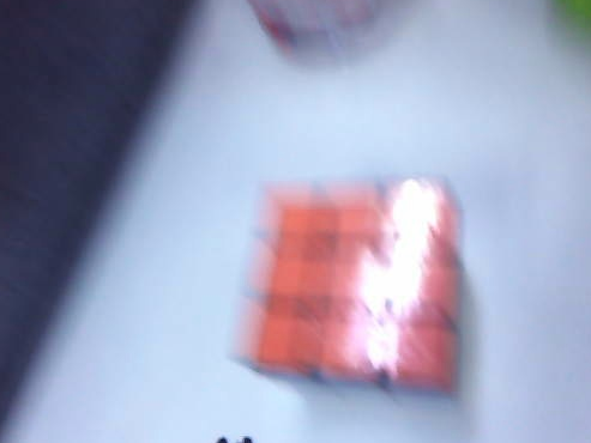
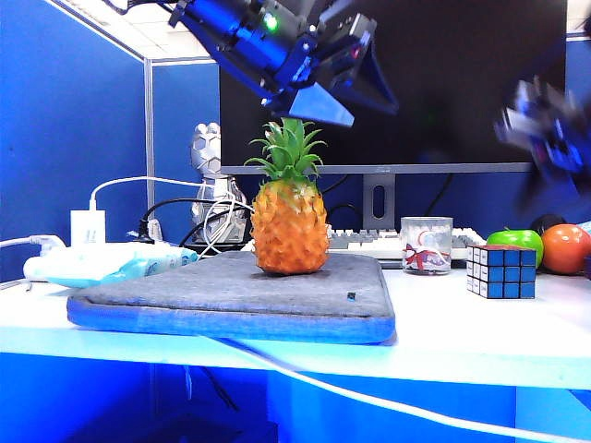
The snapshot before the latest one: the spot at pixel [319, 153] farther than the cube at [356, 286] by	0.090m
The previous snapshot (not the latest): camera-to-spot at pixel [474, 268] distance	0.203m
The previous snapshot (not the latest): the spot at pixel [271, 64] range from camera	0.272m
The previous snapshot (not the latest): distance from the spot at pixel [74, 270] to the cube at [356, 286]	0.156m
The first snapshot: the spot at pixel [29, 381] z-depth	0.237m
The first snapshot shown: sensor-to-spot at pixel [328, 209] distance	0.165m
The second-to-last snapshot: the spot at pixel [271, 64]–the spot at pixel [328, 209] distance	0.132m
